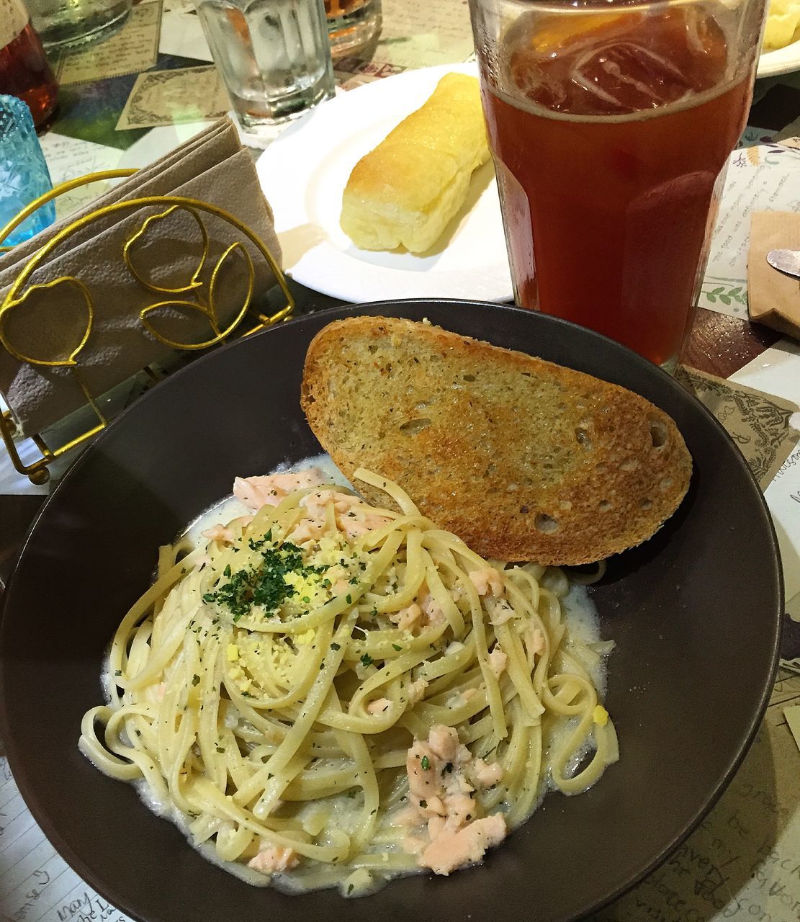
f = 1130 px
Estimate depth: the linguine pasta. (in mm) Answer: 336 millimetres
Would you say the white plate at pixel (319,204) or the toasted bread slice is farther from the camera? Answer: The white plate
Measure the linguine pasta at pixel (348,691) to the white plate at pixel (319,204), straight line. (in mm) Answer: 232 millimetres
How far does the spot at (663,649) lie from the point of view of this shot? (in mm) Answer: 315 millimetres
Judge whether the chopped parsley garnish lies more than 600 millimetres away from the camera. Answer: Nope
